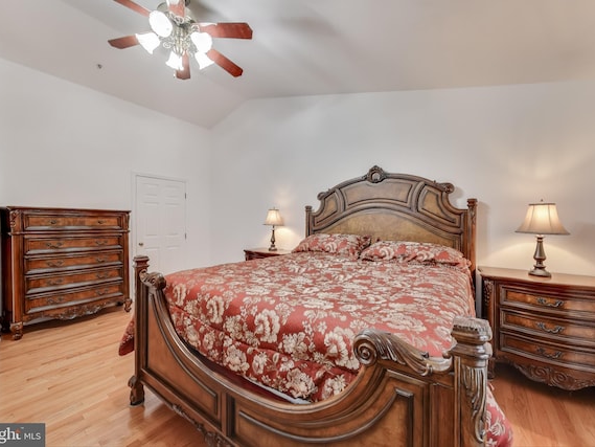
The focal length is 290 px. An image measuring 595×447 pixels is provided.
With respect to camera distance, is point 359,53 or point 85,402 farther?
point 359,53

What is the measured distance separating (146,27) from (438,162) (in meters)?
3.35

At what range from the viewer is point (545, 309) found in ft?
6.80

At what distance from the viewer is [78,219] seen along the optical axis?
332 cm

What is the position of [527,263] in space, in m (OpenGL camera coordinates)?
(2.20, -0.38, -2.68)

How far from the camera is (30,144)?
10.9ft

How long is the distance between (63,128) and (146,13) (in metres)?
2.29

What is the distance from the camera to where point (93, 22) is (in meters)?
2.97

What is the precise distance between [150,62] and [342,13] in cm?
257

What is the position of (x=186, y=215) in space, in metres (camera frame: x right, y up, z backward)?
(-1.85, 0.14, -4.90)

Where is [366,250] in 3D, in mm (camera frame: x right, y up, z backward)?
(705, -276, -2904)

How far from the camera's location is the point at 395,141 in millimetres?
3349

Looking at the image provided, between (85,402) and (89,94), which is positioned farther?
(89,94)

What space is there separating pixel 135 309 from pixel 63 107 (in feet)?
10.0

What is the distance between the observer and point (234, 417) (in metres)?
1.36

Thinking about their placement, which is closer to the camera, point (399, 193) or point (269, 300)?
point (269, 300)

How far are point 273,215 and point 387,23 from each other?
8.36ft

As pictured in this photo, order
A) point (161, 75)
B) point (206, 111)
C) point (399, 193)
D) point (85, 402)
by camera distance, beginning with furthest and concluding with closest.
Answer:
point (206, 111) → point (161, 75) → point (399, 193) → point (85, 402)

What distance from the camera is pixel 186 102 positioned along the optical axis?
172 inches

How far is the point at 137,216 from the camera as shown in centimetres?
427

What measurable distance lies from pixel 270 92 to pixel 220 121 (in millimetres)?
1301

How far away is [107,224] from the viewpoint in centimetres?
356

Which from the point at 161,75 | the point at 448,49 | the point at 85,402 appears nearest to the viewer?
the point at 85,402
